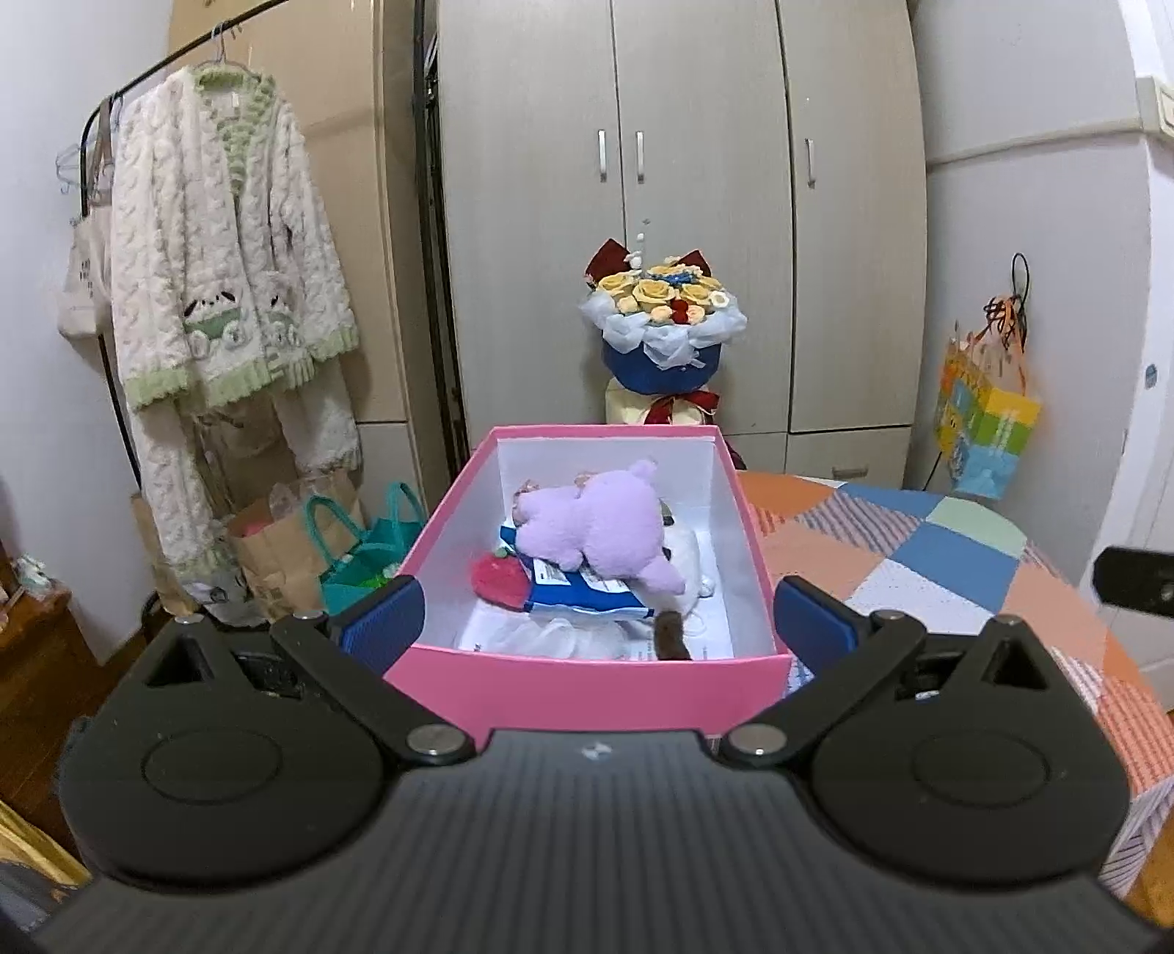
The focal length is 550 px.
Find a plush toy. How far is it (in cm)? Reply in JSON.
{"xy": [609, 525], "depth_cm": 36.6}
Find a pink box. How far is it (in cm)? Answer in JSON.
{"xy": [483, 693], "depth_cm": 23.9}
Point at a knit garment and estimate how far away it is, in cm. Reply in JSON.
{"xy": [230, 299], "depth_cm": 77.7}
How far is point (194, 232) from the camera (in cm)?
68.9
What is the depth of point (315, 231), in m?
0.958
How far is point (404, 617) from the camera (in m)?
0.133
